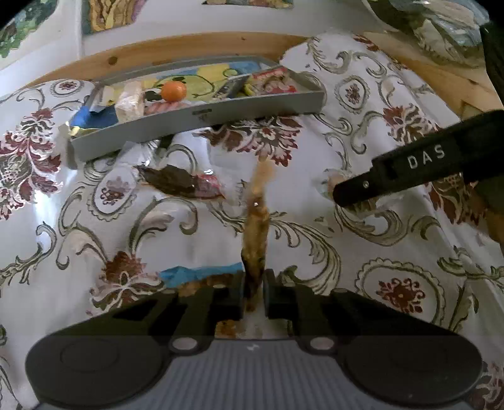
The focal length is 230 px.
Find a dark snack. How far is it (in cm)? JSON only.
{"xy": [180, 184], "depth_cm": 21.1}
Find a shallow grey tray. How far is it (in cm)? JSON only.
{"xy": [195, 118], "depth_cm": 25.6}
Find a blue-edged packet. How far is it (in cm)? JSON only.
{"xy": [202, 273], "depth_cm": 17.0}
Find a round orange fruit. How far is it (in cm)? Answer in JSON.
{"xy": [173, 91], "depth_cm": 27.2}
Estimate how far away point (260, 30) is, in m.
0.447
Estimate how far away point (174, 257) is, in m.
0.196
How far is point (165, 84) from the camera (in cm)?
26.9
